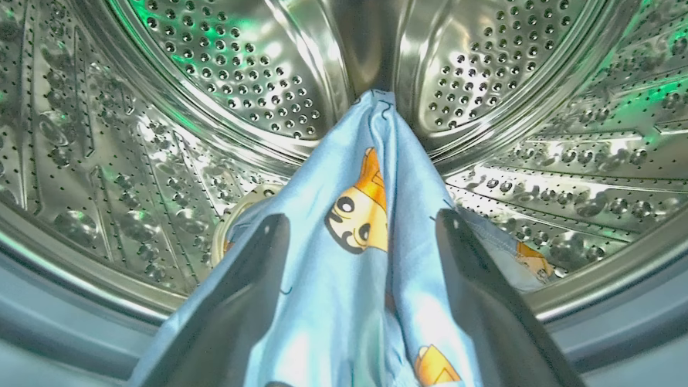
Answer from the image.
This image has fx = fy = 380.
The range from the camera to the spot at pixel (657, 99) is 27.0 centimeters.
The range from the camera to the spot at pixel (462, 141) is 43.1 centimeters.
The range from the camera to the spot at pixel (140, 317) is 17.9 centimeters.
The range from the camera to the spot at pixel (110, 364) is 16.1 centimeters.
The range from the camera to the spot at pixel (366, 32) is 34.8 centimeters.
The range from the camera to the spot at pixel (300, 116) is 40.3 centimeters.
